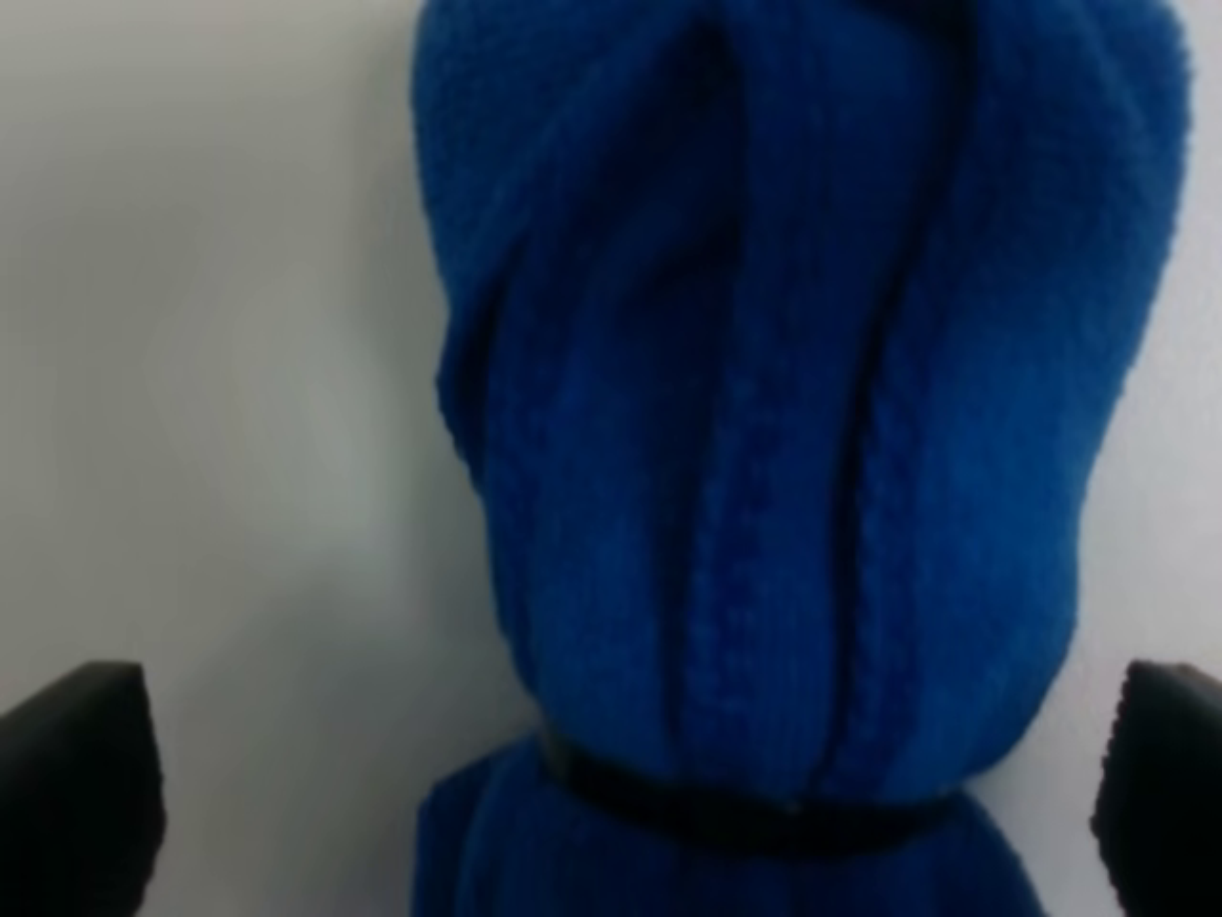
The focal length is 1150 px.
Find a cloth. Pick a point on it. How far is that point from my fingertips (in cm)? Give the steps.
Where the fingertips would meet: pixel (651, 761), depth: about 12.0 cm
Cloth: pixel (804, 438), depth: about 8.9 cm
Forward = object depth - fingertip depth = 8.9 - 12.0 = -3.1 cm
Right of the fingertips: about 1.1 cm
Down from the fingertips: about -3.3 cm
Straight-line distance = sqrt(forward^2 + right^2 + down^2) = sqrt((-3.1)^2 + 1.1^2 + (-3.3)^2) = 4.7 cm
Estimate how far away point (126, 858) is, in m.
0.110
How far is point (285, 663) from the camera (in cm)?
15.5
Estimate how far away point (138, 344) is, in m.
0.150
